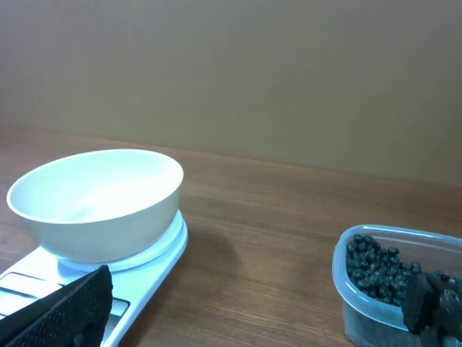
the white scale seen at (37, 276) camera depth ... 12.1 inches
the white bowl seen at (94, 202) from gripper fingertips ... 14.4 inches
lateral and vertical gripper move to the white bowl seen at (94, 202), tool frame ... 8.4 inches left; 5.0 inches down
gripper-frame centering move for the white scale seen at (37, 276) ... 8.9 inches left; 5.9 inches down
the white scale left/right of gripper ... Left
